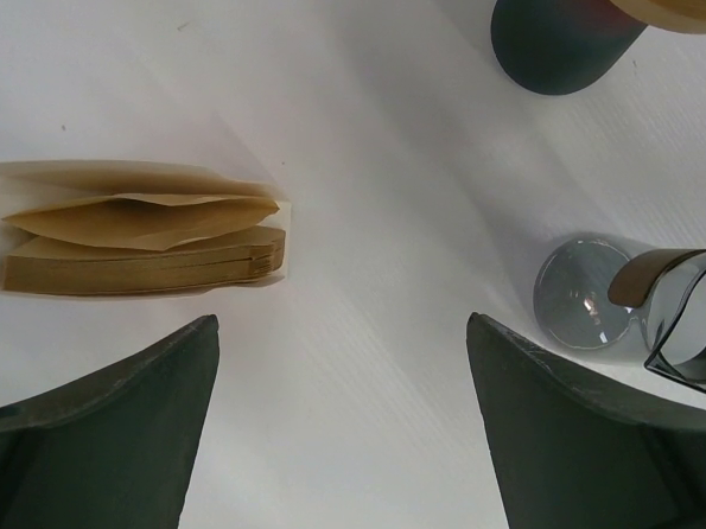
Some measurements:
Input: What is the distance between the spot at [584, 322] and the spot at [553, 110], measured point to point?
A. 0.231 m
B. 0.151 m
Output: B. 0.151 m
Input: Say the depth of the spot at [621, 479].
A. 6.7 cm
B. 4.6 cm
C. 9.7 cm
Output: A. 6.7 cm
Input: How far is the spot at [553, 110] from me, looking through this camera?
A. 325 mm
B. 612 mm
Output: A. 325 mm
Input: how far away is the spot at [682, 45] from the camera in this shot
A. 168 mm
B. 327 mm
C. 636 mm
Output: B. 327 mm
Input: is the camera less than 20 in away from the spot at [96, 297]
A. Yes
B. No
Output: A. Yes
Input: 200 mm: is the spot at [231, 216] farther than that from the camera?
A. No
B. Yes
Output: B. Yes
